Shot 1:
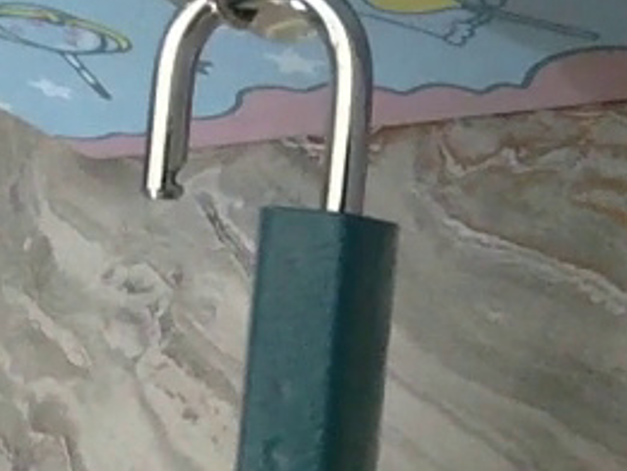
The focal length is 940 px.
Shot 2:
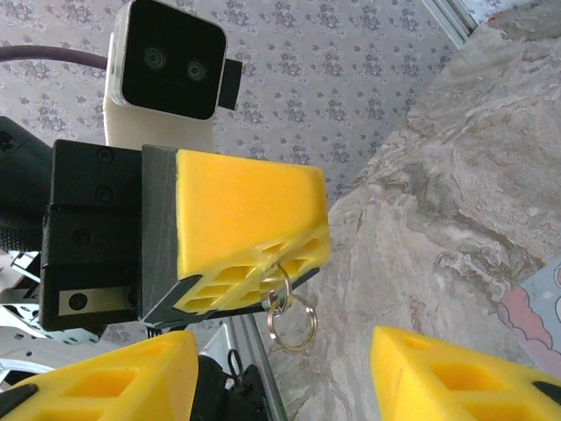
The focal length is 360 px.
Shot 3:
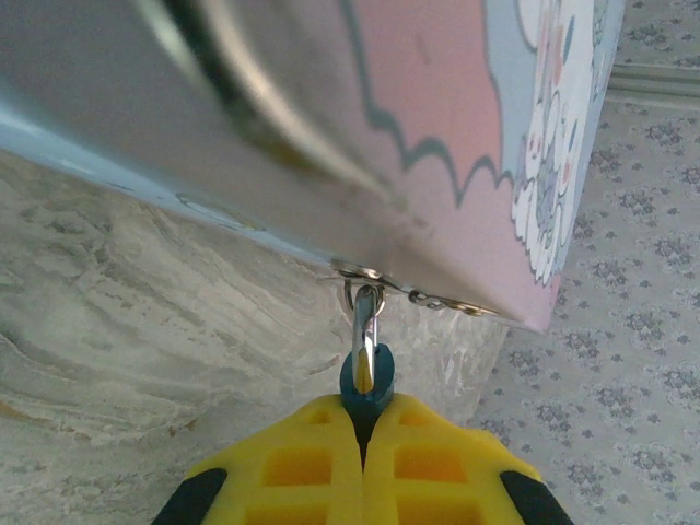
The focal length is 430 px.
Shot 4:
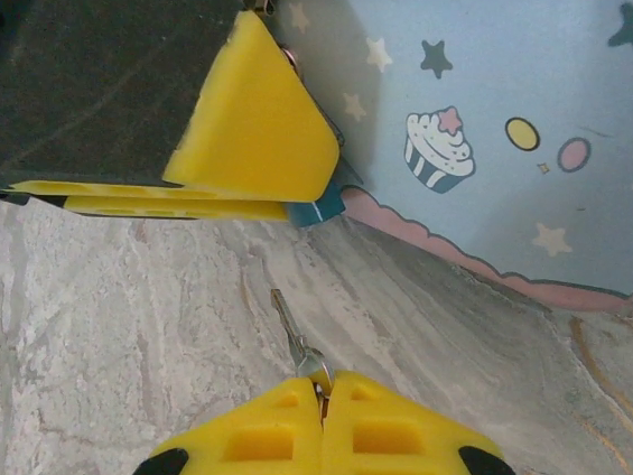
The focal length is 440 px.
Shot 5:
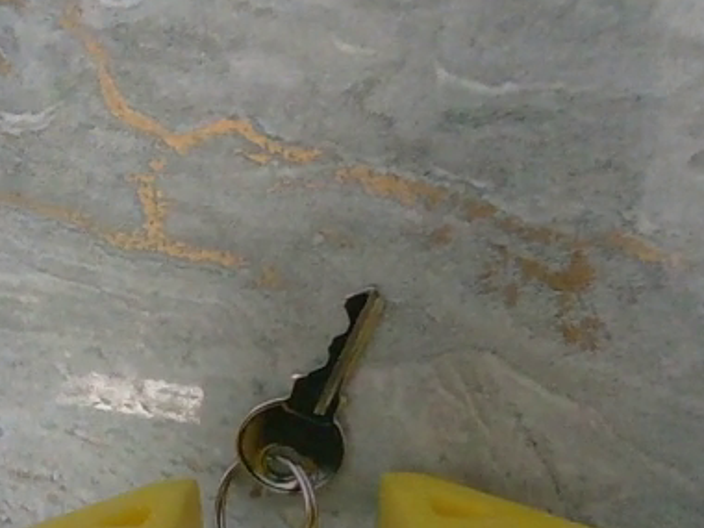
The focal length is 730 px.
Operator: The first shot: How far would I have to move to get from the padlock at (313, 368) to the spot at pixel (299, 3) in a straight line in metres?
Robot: 0.033 m
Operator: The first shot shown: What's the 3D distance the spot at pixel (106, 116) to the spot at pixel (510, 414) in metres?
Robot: 0.078 m
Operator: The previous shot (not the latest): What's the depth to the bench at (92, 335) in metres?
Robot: 0.229 m
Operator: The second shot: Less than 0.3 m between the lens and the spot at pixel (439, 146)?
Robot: no
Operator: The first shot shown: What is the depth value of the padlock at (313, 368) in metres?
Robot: 0.075 m
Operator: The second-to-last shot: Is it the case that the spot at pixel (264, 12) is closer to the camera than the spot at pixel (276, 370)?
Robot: yes
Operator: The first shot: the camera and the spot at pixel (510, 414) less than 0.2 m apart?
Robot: yes
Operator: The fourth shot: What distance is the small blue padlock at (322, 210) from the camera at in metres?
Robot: 0.095 m
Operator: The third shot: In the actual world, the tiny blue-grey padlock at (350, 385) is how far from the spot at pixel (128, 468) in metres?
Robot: 0.102 m
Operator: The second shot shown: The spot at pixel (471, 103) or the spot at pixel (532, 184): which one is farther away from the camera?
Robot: the spot at pixel (471, 103)
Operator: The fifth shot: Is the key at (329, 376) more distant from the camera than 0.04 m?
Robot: yes
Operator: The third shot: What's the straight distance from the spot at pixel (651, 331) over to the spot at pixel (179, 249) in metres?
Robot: 0.647 m
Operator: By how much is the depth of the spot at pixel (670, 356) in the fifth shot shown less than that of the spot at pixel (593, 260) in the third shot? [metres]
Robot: 0.538 m
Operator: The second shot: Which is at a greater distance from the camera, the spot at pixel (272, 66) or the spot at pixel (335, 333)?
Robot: the spot at pixel (272, 66)
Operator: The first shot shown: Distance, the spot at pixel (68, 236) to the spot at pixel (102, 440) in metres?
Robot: 0.042 m
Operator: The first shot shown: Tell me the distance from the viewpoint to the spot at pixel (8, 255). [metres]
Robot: 0.178 m
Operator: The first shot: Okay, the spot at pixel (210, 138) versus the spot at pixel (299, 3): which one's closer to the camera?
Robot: the spot at pixel (299, 3)
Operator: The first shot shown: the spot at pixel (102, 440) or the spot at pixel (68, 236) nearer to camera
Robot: the spot at pixel (102, 440)
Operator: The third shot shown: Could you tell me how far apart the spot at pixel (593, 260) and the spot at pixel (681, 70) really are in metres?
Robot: 0.296 m
